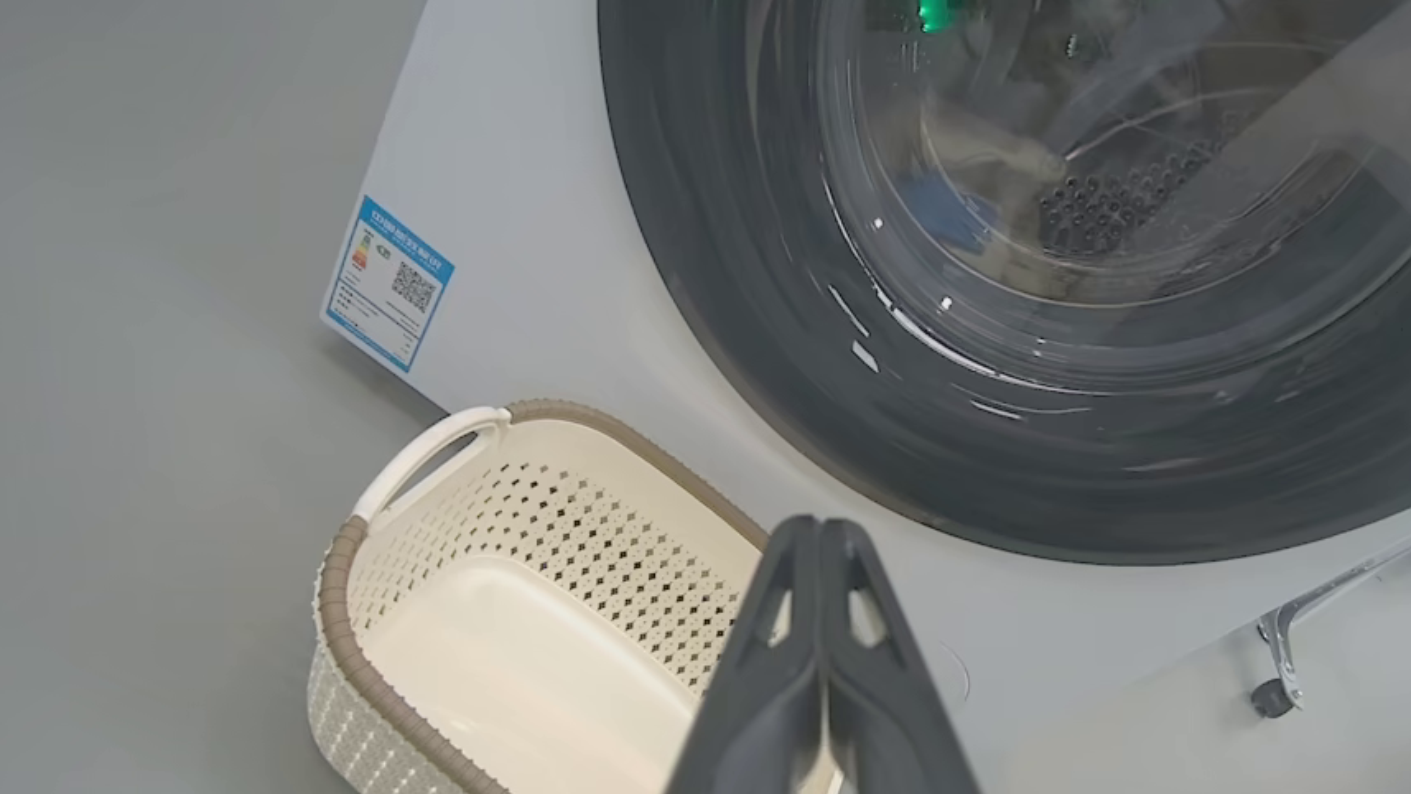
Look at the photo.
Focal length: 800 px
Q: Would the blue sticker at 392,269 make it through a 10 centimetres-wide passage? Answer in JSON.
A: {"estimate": true}
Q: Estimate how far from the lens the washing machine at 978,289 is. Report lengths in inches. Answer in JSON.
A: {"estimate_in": 16.4}
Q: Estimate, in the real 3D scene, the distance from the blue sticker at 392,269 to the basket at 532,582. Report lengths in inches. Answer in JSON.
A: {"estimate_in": 8.2}
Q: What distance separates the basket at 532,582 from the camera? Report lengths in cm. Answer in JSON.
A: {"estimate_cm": 51.8}
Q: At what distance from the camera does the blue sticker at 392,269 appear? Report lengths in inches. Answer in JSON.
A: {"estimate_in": 18.0}
